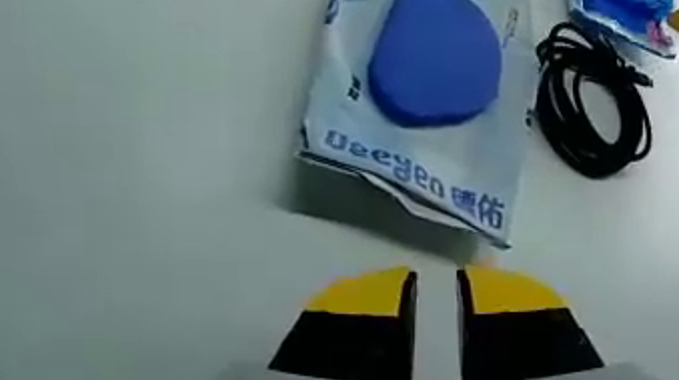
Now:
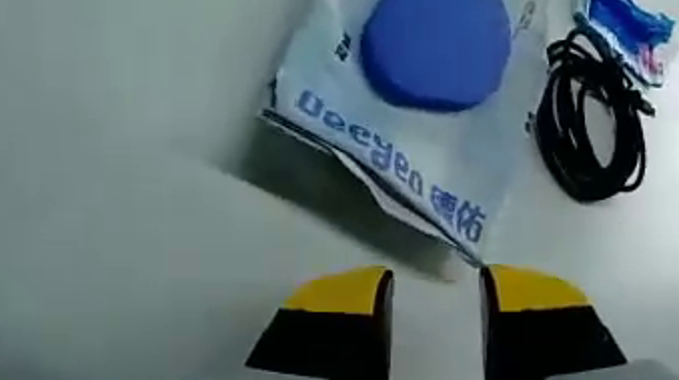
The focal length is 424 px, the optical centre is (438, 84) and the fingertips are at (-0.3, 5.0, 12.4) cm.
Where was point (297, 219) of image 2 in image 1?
[344, 235]
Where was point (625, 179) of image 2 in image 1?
[635, 148]
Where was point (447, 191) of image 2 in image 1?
[465, 189]
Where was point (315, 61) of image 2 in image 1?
[332, 104]
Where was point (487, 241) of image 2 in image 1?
[509, 225]
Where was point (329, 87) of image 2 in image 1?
[348, 123]
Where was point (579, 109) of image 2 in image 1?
[576, 95]
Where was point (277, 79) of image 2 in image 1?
[305, 126]
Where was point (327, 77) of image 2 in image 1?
[345, 115]
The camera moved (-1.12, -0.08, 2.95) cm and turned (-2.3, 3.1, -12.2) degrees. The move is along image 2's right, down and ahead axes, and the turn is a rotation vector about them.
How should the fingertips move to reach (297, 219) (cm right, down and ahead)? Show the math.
Match in image 1: (344, 235)
Lens distortion: significant, but it mostly cancels in the depth
Corrected for the turn = (344, 235) rotated by (2.3, -3.1, 12.2) degrees = (293, 193)
Parallax in y = 193 − 219 = -26 px
Pixels from centre = 193 − 84 = 109 px
Depth = (focal length × move down − pixels from centre × move ahead) ÷ parallax = (424 × (-0.08) − 109 × 2.95) ÷ (-26) = (-33.92 − 321.55) ÷ (-26) = -355.47 ÷ (-26) = 13.7 cm
Right of the camera ≈ -4.9 cm
Down from the camera ≈ 4.7 cm
Offset = (right, down, depth) − fingertips = (-4.9, 4.7, 13.7) − (-0.3, 5.0, 12.4) = (-4.6, -0.3, 1.3) cm
If I closed now, would that point be between the fingertips? maybe
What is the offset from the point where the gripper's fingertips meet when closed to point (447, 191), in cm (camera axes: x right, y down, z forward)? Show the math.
Match in image 1: (465, 189)
Lens distortion: small
Corrected for the turn = (465, 189) rotated by (2.3, -3.1, 12.2) degrees = (421, 172)
Parallax in x = 421 − 447 = -26 px
Pixels from centre = 421 − 438 = -17 px
Depth = (focal length × move right − pixels from centre × move ahead) ÷ parallax = (424 × (-1.12) − (-17) × 2.95) ÷ (-26) = (-474.88 − (-50.15)) ÷ (-26) = -424.73 ÷ (-26) = 16.3 cm
Right of the camera = (x − centre x) × depth ÷ focal length = (447 − 438) × 16.3 ÷ 424 = 0.3 cm
Down from the camera = (y − centre y) × depth ÷ focal length = (191 − 84) × 16.3 ÷ 424 = 4.1 cm
Offset = (right, down, depth) − fingertips = (0.3, 4.1, 16.3) − (-0.3, 5.0, 12.4) = (0.6, -0.9, 3.9) cm
If I closed now, would that point be between the fingertips? no
